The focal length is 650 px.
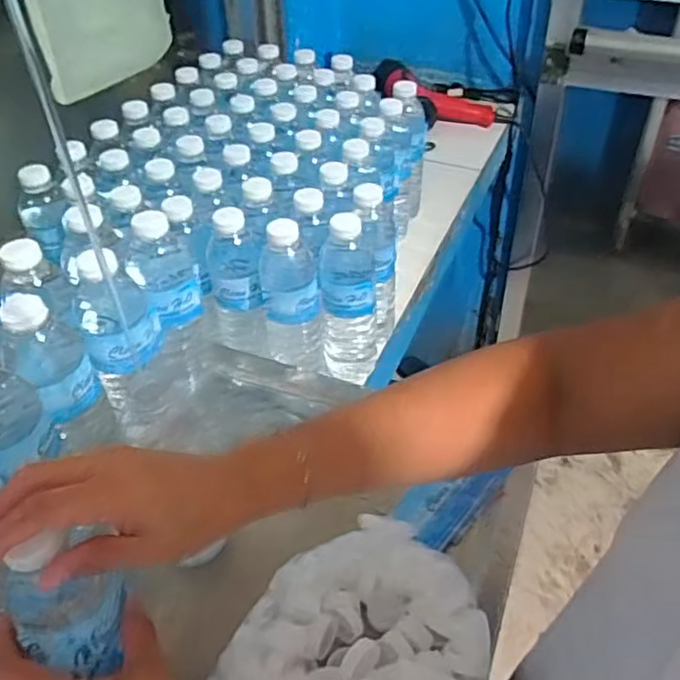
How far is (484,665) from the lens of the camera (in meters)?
0.467

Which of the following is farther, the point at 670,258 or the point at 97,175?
the point at 670,258

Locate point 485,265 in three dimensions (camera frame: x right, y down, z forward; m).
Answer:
(0.362, -0.186, 1.594)

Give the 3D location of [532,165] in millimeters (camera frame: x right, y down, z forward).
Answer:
(409, -371, 1349)

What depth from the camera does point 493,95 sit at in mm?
1315

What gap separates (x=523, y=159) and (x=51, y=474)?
3.977ft

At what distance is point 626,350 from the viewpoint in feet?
1.213

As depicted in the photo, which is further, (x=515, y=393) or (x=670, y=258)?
(x=670, y=258)

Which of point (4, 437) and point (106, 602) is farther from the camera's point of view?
point (4, 437)

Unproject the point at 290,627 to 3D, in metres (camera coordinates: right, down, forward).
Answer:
(-0.038, 0.218, 0.499)

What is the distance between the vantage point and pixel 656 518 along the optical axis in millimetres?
315

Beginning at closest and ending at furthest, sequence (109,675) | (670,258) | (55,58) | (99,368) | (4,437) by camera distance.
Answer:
(109,675), (4,437), (99,368), (55,58), (670,258)

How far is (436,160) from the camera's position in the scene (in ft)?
3.734

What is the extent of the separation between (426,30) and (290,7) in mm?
268

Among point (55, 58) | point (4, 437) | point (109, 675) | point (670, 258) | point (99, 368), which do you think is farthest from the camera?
point (670, 258)

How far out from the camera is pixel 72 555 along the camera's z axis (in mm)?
356

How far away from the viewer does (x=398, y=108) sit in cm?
84.8

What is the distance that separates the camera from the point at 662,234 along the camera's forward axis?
2233 mm

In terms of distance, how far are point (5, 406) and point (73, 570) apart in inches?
7.31

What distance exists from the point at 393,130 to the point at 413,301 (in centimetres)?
23.9

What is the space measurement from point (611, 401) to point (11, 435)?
1.386 ft

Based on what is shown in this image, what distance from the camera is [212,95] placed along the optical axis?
882 mm

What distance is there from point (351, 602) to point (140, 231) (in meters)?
0.361
